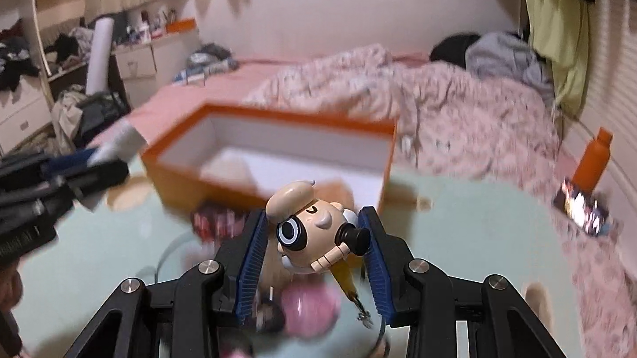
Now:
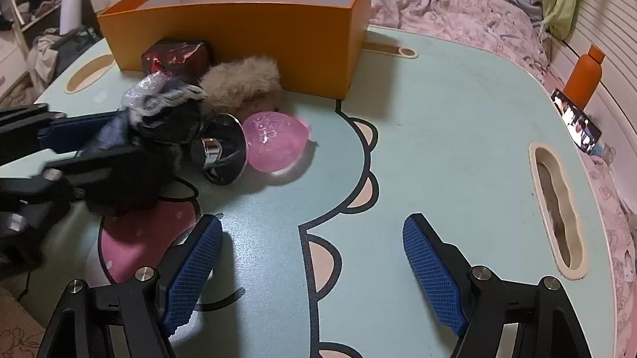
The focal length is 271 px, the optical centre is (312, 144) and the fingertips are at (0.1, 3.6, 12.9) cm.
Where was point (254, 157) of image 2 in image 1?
[292, 325]
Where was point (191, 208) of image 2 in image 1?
out of view
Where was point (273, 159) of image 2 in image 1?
[309, 329]
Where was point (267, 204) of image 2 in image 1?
out of view
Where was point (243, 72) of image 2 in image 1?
[285, 263]
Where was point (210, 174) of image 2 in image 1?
[260, 332]
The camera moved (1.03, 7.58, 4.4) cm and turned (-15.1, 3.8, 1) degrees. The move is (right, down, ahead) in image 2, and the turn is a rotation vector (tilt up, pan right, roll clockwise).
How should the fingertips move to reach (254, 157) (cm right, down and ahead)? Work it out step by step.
Match in image 1: (292, 325)
Lens distortion: too large to triangulate
Estimated depth ~ 13.8 cm
Right of the camera = (x - centre x) * depth / focal length = (254 - 312) * 13.8 / 271 = -3.0 cm
Down from the camera = (y - centre y) * depth / focal length = (157 - 144) * 13.8 / 271 = 0.7 cm
Offset = (right, down, depth) - fingertips = (-3.0, 0.7, 13.8) - (0.1, 3.6, 12.9) = (-3.1, -2.9, 0.9) cm
Between the fingers? no
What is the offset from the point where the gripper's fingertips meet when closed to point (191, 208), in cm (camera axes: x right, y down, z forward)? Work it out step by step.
Match in image 1: out of view, so can't triangulate
Estimated depth ~ 12.8 cm
Right of the camera ~ -6.3 cm
Down from the camera ~ 3.3 cm
Offset = (right, down, depth) - fingertips = (-6.3, 3.3, 12.8) - (0.1, 3.6, 12.9) = (-6.4, -0.3, -0.1) cm
Between the fingers? no
